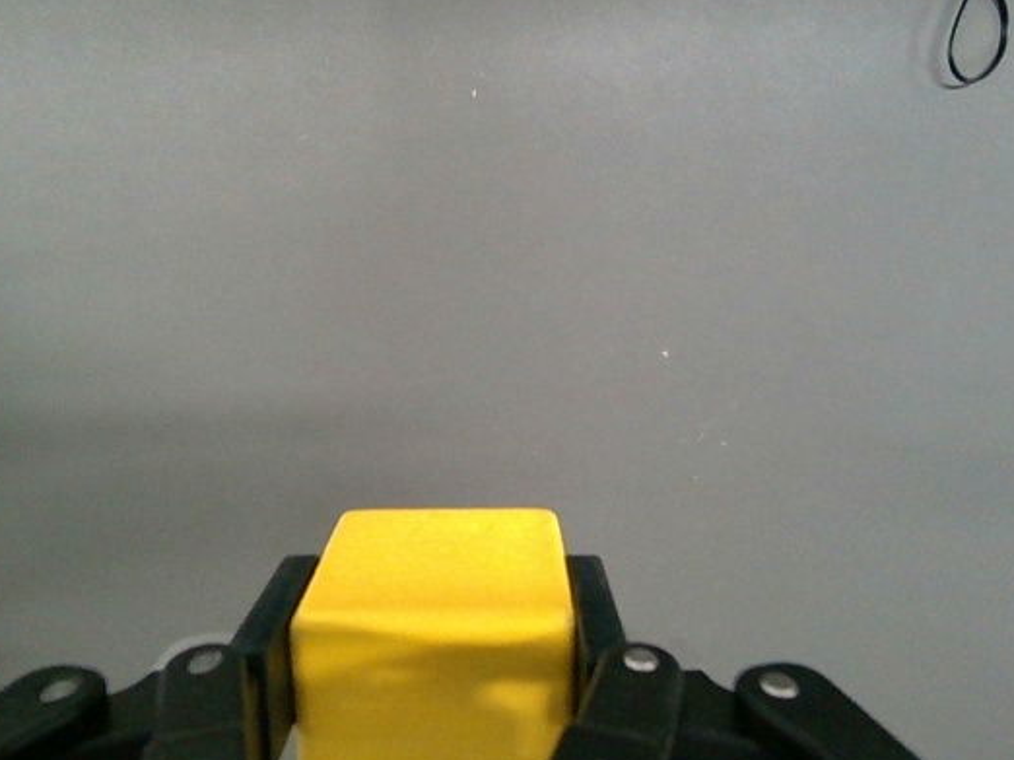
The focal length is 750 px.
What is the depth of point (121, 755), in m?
0.104
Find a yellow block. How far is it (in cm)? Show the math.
Pixel: (434, 622)
Edge pixels: (294, 656), (572, 656)
Size in pixels = 572 - 294 = 278 px
Physical size: about 4.7 cm
Distance = focal length * physical size / size in pixels = 750 * 4.7 / 278 = 12.7 cm
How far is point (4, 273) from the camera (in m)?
0.564
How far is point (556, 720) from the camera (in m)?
0.123
